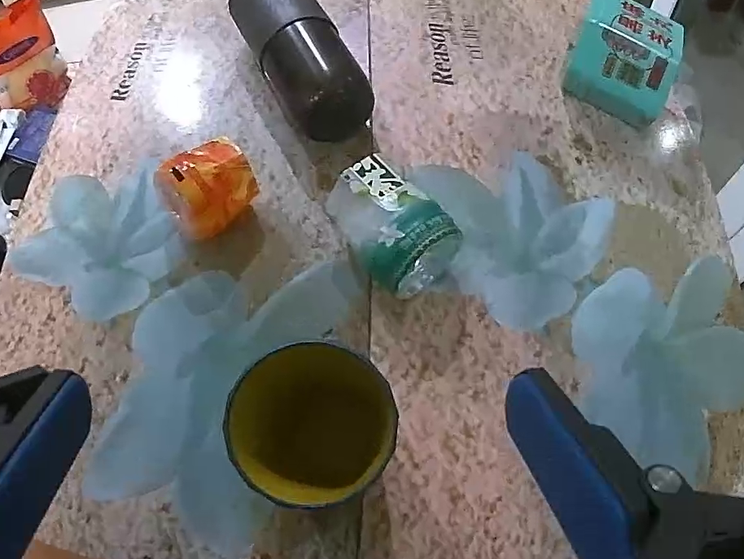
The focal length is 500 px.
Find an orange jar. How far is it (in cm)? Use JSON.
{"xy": [208, 184], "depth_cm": 33.5}
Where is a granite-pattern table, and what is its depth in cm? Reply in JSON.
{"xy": [460, 458], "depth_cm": 28.6}
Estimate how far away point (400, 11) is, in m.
0.484
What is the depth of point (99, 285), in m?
0.377
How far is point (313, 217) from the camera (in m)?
0.382
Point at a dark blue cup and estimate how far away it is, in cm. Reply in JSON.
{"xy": [310, 429], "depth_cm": 27.2}
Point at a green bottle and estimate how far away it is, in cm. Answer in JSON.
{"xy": [398, 226], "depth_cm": 29.9}
